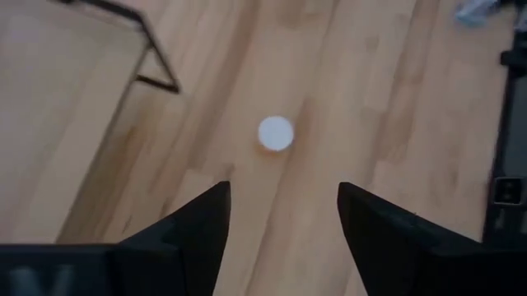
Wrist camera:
<question>How deep is the white cap at (275, 130) relative to the fingertips, in the gripper's pointing direction? Roughly is fine. Tell me briefly.</question>
<answer>The gripper's remaining advance to be level with the white cap at (275, 130) is 9 inches.</answer>
